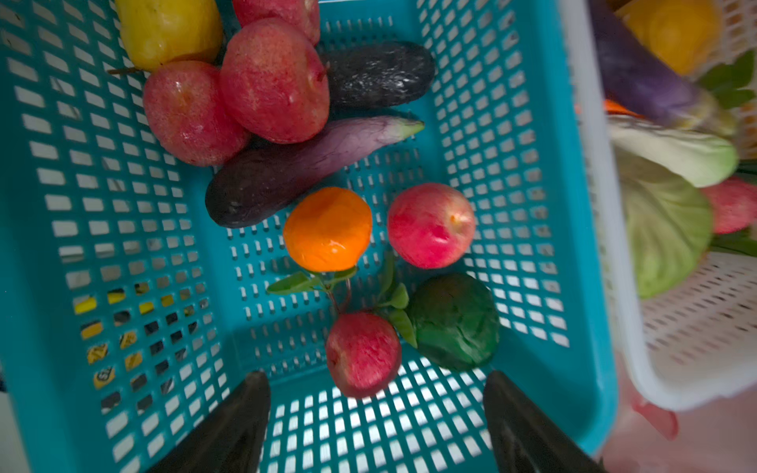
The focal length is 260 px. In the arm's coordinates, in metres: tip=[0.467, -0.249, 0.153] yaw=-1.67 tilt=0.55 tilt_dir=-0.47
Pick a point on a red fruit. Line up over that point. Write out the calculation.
Red fruit: at (363, 354)
Going straight down, the gripper lands at: (344, 317)
Gap right in the image ≈ 0.009 m
Gap up in the image ≈ -0.018 m
Image right, in the arm's axes = (cos(yaw), sin(yaw)) = (cos(-1.67), sin(-1.67)) = (-0.099, -0.995)
Image up, in the arm's axes = (-sin(yaw), cos(yaw)) = (0.995, -0.099)
Move = gap right * image right + gap up * image up = 0.009 * (-0.099, -0.995) + (-0.018) * (0.995, -0.099) = (-0.019, -0.007) m
New position = tip + move = (0.467, -0.249) + (-0.019, -0.007) = (0.448, -0.256) m
Length of the move = sqrt((-0.019)^2 + (-0.007)^2) = 0.02025 m
Lined up to begin with (within 0.02 m)? 0.02025 >= 0.02, so no
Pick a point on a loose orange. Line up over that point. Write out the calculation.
Loose orange: at (327, 229)
Going straight down, the gripper lands at: (344, 317)
Gap right in the image ≈ -0.014 m
Gap up in the image ≈ 0.058 m
Image right, in the arm's axes = (cos(yaw), sin(yaw)) = (cos(-1.67), sin(-1.67)) = (-0.099, -0.995)
Image up, in the arm's axes = (-sin(yaw), cos(yaw)) = (0.995, -0.099)
Move = gap right * image right + gap up * image up = -0.014 * (-0.099, -0.995) + 0.058 * (0.995, -0.099) = (0.059, 0.008) m
New position = tip + move = (0.467, -0.249) + (0.059, 0.008) = (0.526, -0.241) m
Length of the move = sqrt(0.059^2 + 0.008^2) = 0.060 m
Lined up to begin with (within 0.02 m)? 0.060 >= 0.02, so no
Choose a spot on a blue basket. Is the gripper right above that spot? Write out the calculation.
Blue basket: at (532, 122)
Going straight down, the gripper lands at: (344, 317)
Gap right in the image ≈ 0.099 m
Gap up in the image ≈ 0.112 m
Image right, in the arm's axes = (cos(yaw), sin(yaw)) = (cos(-1.67), sin(-1.67)) = (-0.099, -0.995)
Image up, in the arm's axes = (-sin(yaw), cos(yaw)) = (0.995, -0.099)
Move = gap right * image right + gap up * image up = 0.099 * (-0.099, -0.995) + 0.112 * (0.995, -0.099) = (0.102, -0.110) m
New position = tip + move = (0.467, -0.249) + (0.102, -0.110) = (0.569, -0.359) m
Length of the move = sqrt(0.102^2 + (-0.110)^2) = 0.150 m
Lined up (within 0.02 m)? 0.150 >= 0.02, so no
